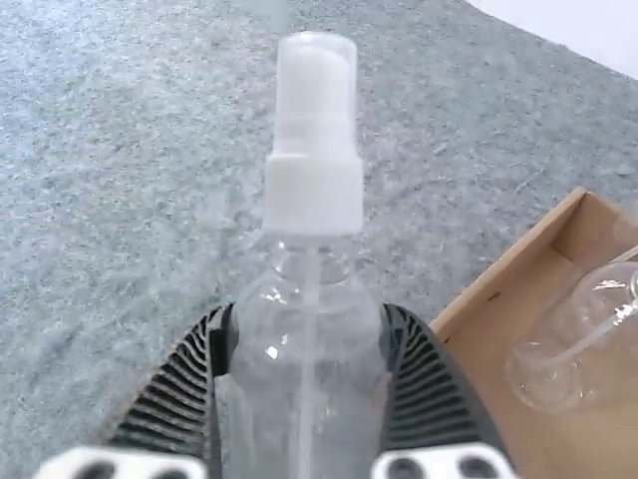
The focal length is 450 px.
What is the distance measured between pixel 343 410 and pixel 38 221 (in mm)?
257

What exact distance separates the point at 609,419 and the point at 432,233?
5.20 inches

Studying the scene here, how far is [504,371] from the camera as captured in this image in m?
0.235

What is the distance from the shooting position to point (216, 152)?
0.318 m

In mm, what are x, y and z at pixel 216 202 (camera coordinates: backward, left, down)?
(-294, 72, -25)

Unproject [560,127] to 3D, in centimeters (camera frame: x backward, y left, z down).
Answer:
(-32.9, -17.0, -8.2)

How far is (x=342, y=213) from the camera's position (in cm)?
10.5

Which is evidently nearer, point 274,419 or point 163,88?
point 274,419

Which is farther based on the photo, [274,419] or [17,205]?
[17,205]

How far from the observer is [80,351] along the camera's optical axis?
9.55 inches

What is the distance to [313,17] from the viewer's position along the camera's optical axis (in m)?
0.410

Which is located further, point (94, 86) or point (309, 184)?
point (94, 86)

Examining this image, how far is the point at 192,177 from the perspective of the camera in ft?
1.003

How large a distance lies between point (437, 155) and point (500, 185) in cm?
4.8

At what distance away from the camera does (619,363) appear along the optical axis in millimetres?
234

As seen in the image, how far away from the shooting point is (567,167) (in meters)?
0.308

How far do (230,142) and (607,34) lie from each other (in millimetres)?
302
